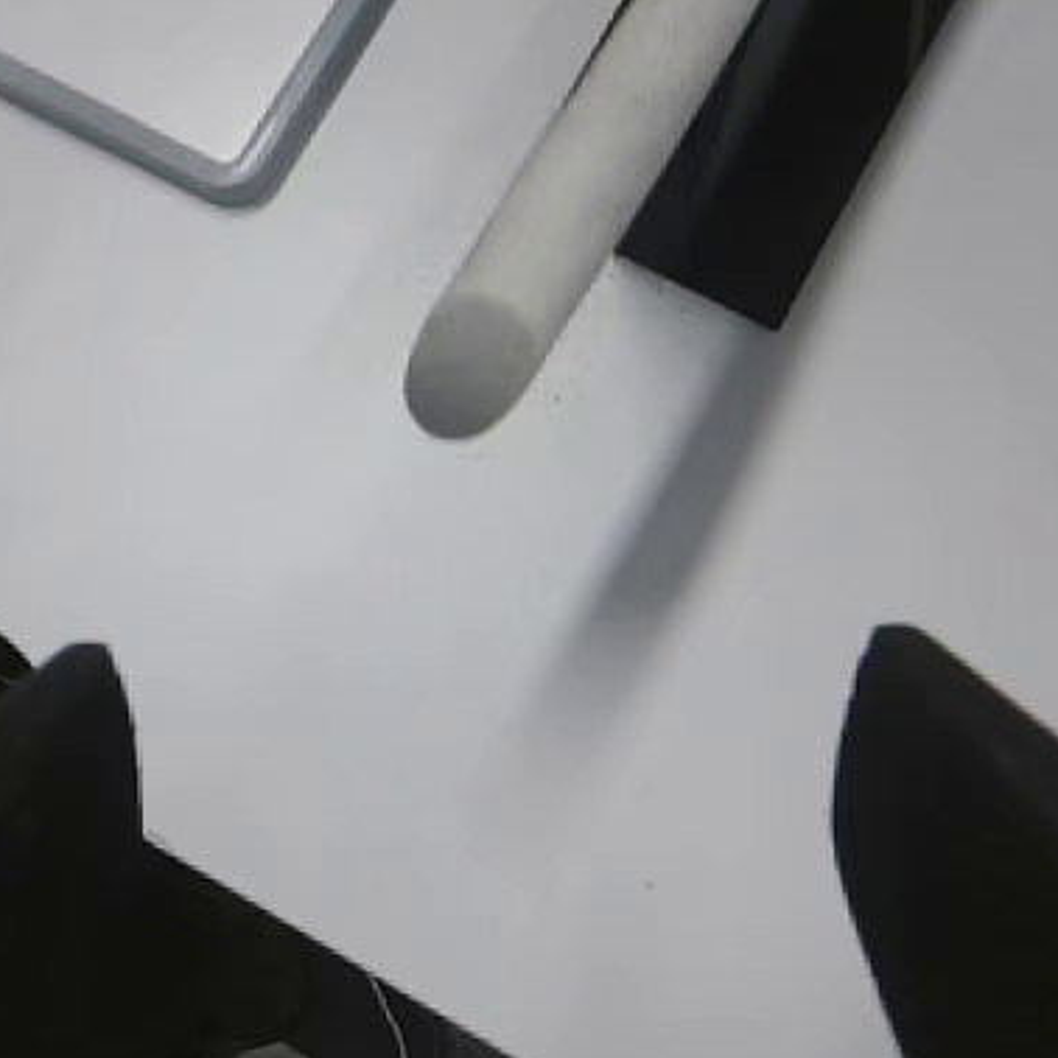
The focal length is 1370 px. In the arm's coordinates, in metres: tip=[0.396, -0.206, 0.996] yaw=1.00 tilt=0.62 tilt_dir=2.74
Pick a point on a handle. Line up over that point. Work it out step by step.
Handle: at (600, 152)
Spot straight below the gripper: (579, 730)
Gap right in the picture: about 0.009 m
Gap up in the picture: about 0.084 m
Picture right, in the arm's axes = (cos(yaw), sin(yaw)) = (cos(1.00), sin(1.00)) = (0.540, 0.841)
Picture up, in the arm's axes = (-sin(yaw), cos(yaw)) = (-0.841, 0.540)
Move = gap right * picture right + gap up * picture up = 0.009 * (0.540, 0.841) + 0.084 * (-0.841, 0.540) = (-0.066, 0.053) m
Goal = tip + move = (0.396, -0.206) + (-0.066, 0.053) = (0.330, -0.153) m
Length of the move = sqrt((-0.066)^2 + 0.053^2) = 0.085 m
Lined up before moving (within 0.02 m)? 0.085 >= 0.02, so no
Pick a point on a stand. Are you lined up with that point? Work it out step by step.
Stand: at (838, 93)
Spot straight below the gripper: (579, 730)
Gap right in the picture: about 0.066 m
Gap up in the picture: about 0.156 m
Picture right, in the arm's axes = (cos(yaw), sin(yaw)) = (cos(1.00), sin(1.00)) = (0.540, 0.841)
Picture up, in the arm's axes = (-sin(yaw), cos(yaw)) = (-0.841, 0.540)
Move = gap right * picture right + gap up * picture up = 0.066 * (0.540, 0.841) + 0.156 * (-0.841, 0.540) = (-0.096, 0.140) m
Goal = tip + move = (0.396, -0.206) + (-0.096, 0.140) = (0.300, -0.066) m
Length of the move = sqrt((-0.096)^2 + 0.140^2) = 0.170 m
Lined up (within 0.02 m)? 0.170 >= 0.02, so no
